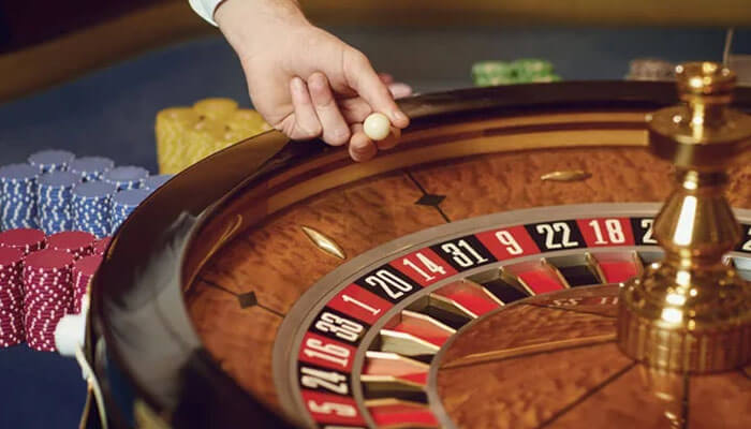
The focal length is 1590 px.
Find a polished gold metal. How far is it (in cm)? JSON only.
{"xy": [567, 176], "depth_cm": 138.6}
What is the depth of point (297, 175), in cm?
128.1
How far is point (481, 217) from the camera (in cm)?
134.0
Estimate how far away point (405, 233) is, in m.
1.31
